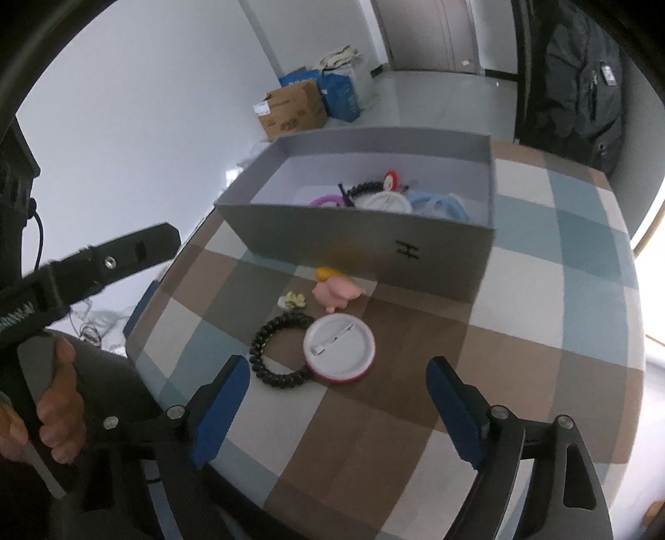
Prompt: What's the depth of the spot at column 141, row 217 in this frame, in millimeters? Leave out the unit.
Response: 729

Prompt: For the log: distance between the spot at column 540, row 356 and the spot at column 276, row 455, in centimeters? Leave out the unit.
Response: 16.4

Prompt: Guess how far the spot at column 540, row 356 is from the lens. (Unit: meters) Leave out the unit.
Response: 0.110

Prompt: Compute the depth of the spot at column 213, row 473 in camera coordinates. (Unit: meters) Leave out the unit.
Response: 0.123

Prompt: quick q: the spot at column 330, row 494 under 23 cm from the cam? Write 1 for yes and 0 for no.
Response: 1

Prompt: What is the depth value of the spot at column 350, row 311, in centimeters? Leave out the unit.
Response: 16.2

